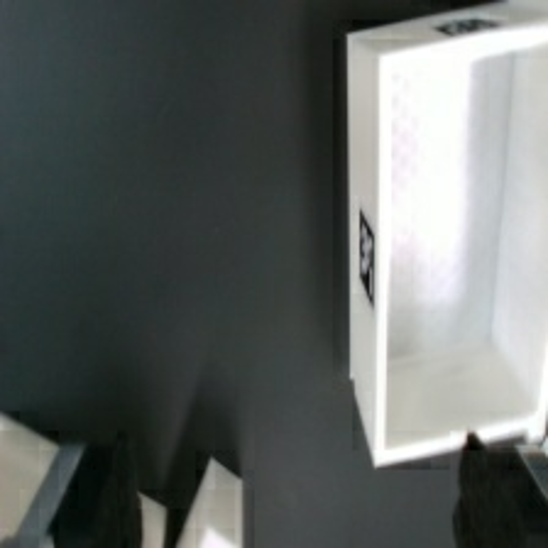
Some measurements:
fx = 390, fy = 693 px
[request] Verify: the surface at 448,167 has smaller depth from the camera than the surface at 255,485. Yes or no?
[reply] Yes.
[request] Along the viewing direction, how far away is the surface at 228,397, in centimetres?
[reply] 21.6
[request] Depth-wise, which is further back, the surface at 258,96 or the surface at 341,297?
[reply] surface at 341,297
[request] What's the range from the camera to the casing near 453,245, in centimetres?
[reply] 20.5
